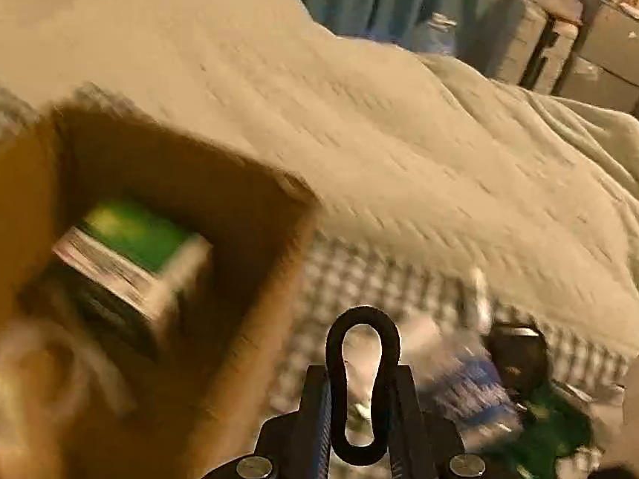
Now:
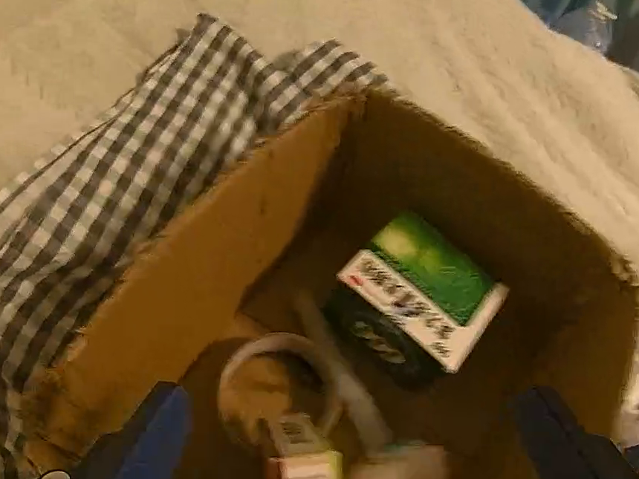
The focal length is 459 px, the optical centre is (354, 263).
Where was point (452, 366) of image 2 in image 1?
[151, 312]
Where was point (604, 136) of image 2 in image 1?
[384, 111]
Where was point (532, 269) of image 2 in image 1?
[224, 216]
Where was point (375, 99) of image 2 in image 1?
[72, 111]
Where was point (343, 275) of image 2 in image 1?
[58, 253]
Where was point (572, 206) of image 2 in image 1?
[331, 174]
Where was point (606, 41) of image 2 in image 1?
[450, 47]
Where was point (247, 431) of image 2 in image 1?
hidden
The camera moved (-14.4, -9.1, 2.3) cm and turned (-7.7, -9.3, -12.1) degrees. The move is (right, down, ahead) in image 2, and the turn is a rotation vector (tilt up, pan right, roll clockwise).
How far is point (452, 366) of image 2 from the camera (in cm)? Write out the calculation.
In image 1: (151, 312)
Lens distortion: too large to triangulate
Depth by eye ≈ 26.2 cm
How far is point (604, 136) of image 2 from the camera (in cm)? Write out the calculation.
In image 1: (384, 111)
Lens distortion: too large to triangulate
Depth by eye ≈ 52.0 cm
